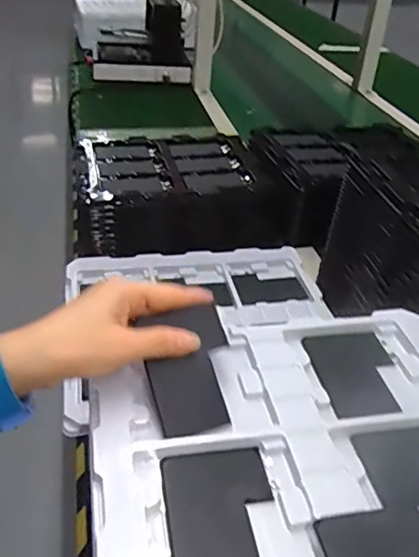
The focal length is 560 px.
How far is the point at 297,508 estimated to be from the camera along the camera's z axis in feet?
1.098

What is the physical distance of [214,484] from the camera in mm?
348

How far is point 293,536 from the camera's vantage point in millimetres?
324

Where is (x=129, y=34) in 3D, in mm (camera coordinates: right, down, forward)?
(-207, -631, 1412)

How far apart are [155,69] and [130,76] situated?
6.7cm

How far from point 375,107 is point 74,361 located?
139.7 cm

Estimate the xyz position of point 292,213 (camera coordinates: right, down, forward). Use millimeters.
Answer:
(115, -92, 784)

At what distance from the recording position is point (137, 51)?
1.384m

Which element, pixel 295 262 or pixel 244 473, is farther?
pixel 295 262

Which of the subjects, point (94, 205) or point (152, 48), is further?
point (152, 48)

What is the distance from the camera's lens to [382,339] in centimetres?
47.0

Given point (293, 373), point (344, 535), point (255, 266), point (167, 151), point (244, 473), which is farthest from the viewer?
point (167, 151)

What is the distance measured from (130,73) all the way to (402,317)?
1119mm

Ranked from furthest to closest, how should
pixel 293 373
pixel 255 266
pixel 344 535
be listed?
pixel 255 266, pixel 293 373, pixel 344 535

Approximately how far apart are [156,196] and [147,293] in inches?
16.46

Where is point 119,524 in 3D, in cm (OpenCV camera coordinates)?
(-5.0, 13.6, 31.5)

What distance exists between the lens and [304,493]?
0.340m

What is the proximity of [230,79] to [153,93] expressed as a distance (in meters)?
0.198

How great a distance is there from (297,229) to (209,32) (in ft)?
2.612

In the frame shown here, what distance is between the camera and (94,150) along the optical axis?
0.845m

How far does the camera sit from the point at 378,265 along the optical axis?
59.6 cm

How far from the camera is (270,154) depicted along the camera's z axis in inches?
33.58

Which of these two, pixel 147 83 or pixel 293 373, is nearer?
pixel 293 373
